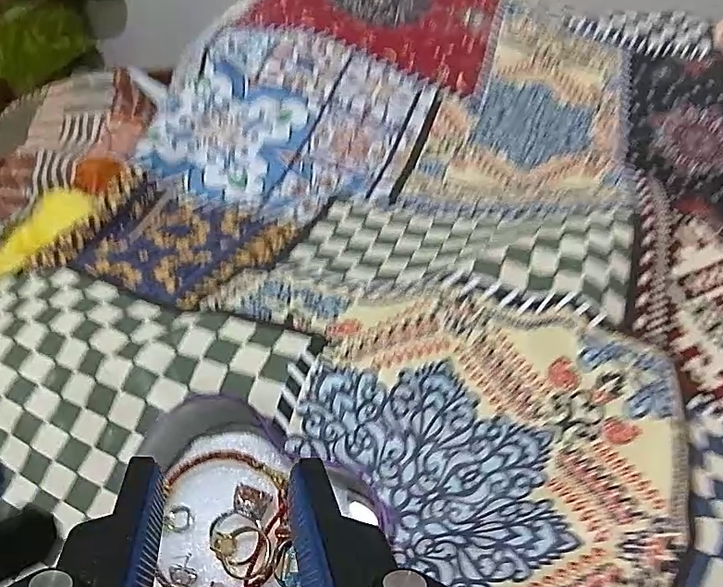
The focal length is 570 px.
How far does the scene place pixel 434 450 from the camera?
219 mm

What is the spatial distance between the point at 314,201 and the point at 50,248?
7.27 inches

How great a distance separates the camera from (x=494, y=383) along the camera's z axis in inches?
9.61

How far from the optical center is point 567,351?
250 mm

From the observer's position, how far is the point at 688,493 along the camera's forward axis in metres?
0.181

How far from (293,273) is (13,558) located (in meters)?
0.229

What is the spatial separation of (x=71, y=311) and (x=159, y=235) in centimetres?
9.1

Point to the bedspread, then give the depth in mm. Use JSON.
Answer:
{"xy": [70, 364], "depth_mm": 251}

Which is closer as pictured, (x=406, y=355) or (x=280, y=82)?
(x=406, y=355)

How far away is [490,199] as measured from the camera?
0.394 meters

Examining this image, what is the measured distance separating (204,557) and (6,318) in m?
0.185

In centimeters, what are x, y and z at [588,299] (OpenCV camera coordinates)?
(11.4, 0.1, 27.0)

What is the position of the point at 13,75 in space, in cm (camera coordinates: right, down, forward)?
(-86.0, -59.5, 120.5)

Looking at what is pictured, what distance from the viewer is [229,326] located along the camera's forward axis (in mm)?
265

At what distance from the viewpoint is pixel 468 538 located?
19.4 centimetres

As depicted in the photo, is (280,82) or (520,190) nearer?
(520,190)

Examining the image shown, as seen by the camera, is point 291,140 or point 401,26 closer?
point 291,140

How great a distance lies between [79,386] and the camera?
0.244m
